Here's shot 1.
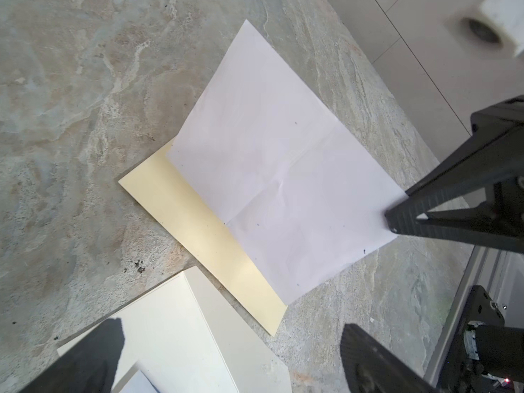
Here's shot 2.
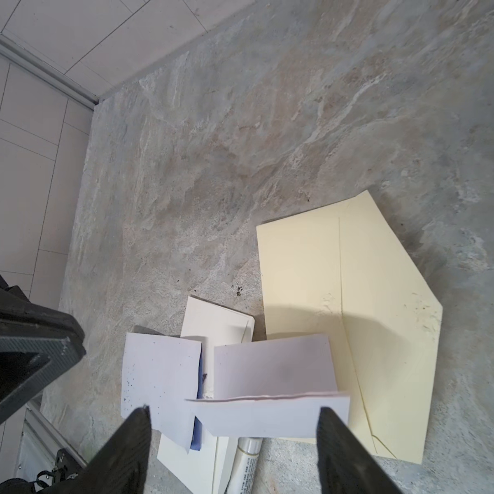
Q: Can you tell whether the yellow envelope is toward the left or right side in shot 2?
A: Right.
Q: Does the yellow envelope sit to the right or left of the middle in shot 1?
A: Left.
